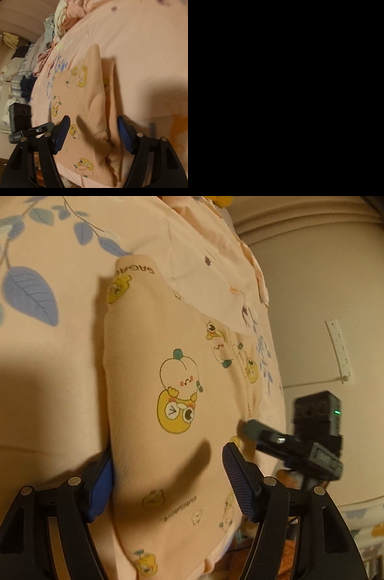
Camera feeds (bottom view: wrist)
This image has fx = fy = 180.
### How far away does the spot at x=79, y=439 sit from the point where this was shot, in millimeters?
79 mm

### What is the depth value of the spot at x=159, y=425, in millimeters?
98 mm

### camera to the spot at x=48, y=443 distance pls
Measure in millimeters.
66 mm

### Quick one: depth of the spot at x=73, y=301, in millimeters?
91 mm

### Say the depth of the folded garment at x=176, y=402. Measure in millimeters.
108 mm

